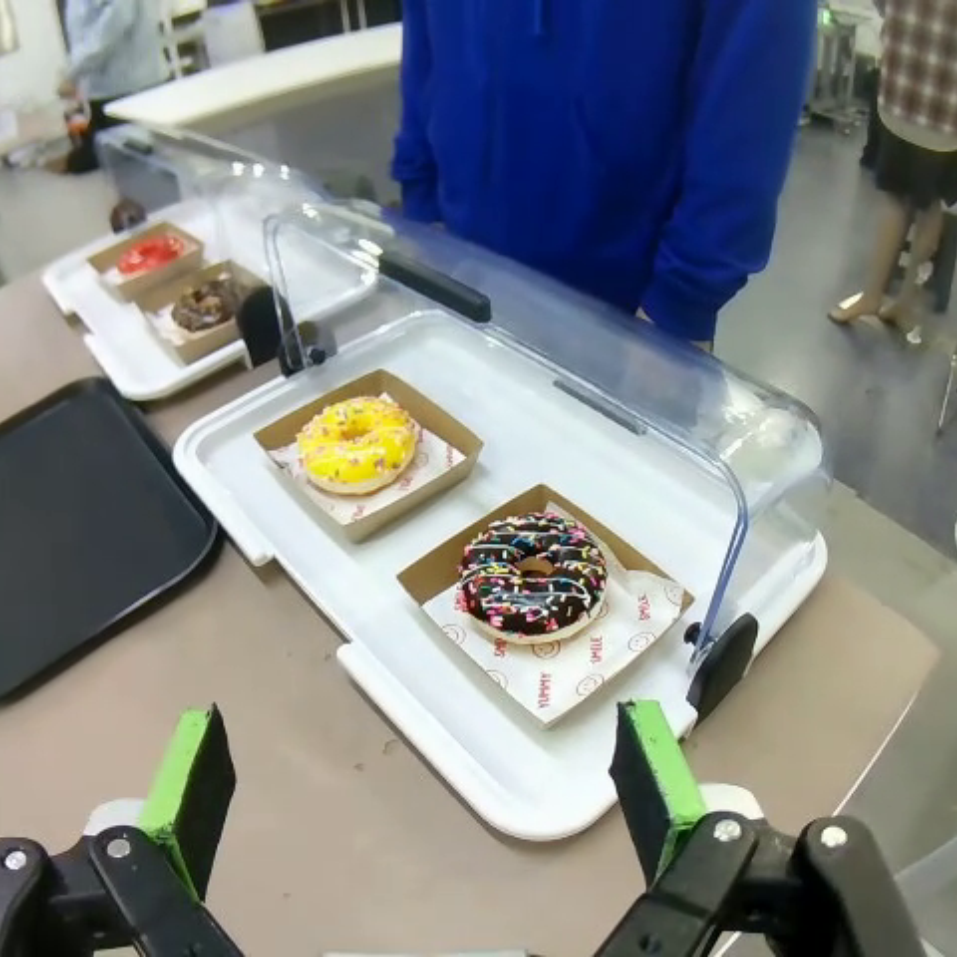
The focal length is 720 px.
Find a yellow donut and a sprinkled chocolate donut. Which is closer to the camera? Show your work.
Yellow donut: pixel (357, 447), depth ~ 53.9 cm
Sprinkled chocolate donut: pixel (535, 573), depth ~ 44.1 cm
Depths: 44.1 < 53.9
Closer to the camera: sprinkled chocolate donut
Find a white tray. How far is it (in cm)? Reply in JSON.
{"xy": [535, 782], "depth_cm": 38.2}
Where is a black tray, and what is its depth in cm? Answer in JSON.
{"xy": [56, 527], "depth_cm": 55.0}
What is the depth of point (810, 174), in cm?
343.4
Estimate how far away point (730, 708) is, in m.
0.41
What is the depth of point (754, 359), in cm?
222.7
